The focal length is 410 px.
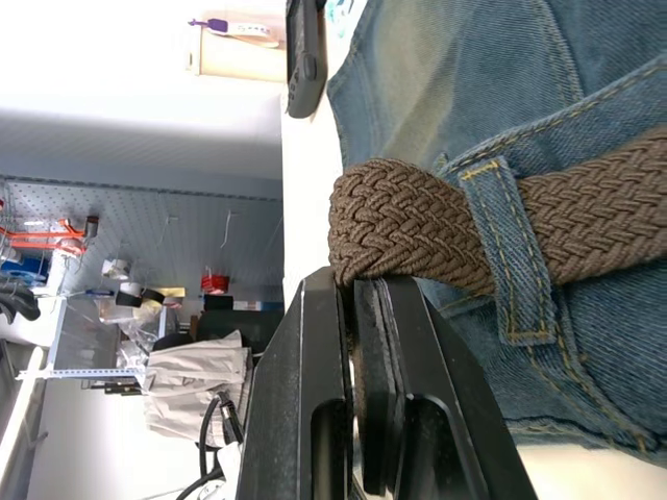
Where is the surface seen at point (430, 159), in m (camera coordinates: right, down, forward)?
(0.068, -0.057, 0.272)

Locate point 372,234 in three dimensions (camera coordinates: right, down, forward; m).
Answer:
(0.009, -0.002, 0.084)

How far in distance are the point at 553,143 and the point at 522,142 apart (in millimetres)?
10

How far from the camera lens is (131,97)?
0.833 metres

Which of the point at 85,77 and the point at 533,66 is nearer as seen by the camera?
the point at 533,66

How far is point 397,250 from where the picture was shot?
3.26 inches

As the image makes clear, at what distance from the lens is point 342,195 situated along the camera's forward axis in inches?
3.61

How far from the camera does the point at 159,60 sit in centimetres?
75.0

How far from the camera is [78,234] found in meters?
1.001

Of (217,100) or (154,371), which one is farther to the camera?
(154,371)

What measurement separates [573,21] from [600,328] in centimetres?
12.8

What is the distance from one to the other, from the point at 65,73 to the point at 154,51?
0.663 feet

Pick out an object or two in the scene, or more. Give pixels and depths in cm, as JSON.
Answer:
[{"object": "braided belt", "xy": [438, 223], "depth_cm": 9.1}]

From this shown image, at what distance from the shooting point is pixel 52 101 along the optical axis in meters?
0.840

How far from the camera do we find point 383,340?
67mm

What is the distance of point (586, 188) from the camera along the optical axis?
9.3 centimetres

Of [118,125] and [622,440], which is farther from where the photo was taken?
[118,125]

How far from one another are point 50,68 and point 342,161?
683 millimetres
